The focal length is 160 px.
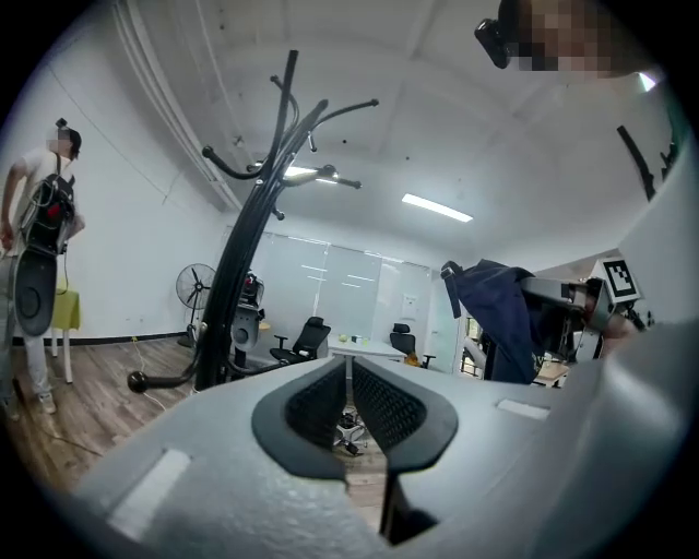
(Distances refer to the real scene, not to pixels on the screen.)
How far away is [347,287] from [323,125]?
110.98 inches

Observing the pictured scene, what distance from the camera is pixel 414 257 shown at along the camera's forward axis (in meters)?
3.447

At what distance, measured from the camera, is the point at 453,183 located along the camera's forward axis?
2.655 metres

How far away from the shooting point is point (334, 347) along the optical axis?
1851 mm

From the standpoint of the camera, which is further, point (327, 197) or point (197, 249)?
point (327, 197)

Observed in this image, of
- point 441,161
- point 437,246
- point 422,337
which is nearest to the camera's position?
point 441,161

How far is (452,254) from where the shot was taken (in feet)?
12.050

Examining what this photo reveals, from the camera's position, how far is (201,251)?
252.5 cm

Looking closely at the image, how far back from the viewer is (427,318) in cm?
317.9

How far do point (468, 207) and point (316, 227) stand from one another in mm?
3404

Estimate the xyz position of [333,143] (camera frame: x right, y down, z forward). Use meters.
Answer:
(-0.262, -2.266, 2.357)

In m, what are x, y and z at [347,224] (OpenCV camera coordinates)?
(-0.025, -1.091, 3.361)

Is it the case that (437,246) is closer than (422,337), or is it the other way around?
(422,337)

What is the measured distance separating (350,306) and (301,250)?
1396 millimetres

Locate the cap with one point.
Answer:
[497,311]

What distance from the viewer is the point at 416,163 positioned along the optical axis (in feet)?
8.063

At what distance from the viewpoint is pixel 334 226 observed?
329.9 centimetres

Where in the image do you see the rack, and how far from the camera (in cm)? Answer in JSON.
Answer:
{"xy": [246, 252], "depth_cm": 24.2}

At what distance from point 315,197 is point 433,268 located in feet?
10.048
